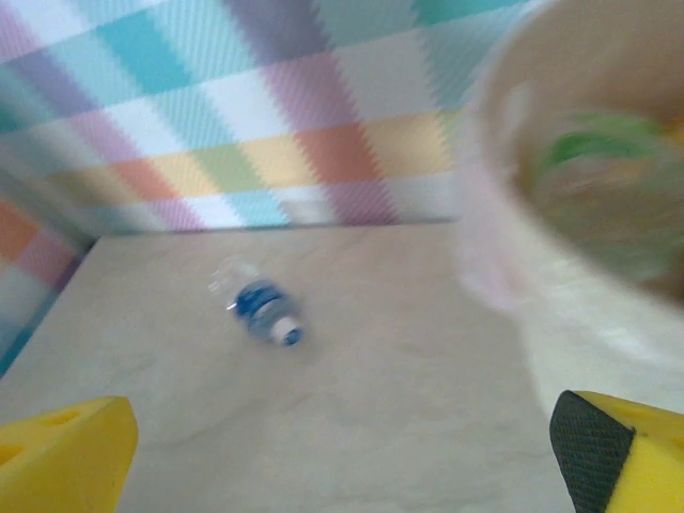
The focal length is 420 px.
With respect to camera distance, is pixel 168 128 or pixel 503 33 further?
pixel 168 128

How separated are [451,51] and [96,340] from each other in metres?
0.657

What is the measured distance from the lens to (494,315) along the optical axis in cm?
45.6

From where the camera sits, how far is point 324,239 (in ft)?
2.038

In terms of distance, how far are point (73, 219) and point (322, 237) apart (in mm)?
559

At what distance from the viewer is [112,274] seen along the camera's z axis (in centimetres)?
76.9

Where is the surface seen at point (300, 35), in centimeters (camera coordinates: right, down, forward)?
(-3.5, -21.7, 40.7)

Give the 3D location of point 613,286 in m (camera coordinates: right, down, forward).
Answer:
(0.088, 0.009, 0.132)

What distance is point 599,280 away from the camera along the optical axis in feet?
0.446

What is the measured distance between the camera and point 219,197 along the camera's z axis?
65.8 cm

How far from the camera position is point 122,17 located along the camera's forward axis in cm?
43.8

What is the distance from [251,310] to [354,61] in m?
0.298

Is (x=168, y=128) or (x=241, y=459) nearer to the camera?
(x=241, y=459)

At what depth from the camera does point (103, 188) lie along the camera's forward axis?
0.725m

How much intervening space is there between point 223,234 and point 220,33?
0.354m

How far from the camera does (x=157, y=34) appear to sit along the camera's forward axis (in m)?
0.445

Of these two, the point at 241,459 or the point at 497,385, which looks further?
the point at 241,459

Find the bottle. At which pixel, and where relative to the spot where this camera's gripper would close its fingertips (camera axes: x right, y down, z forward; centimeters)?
(262, 311), offset (-9.1, 2.9, 41.0)
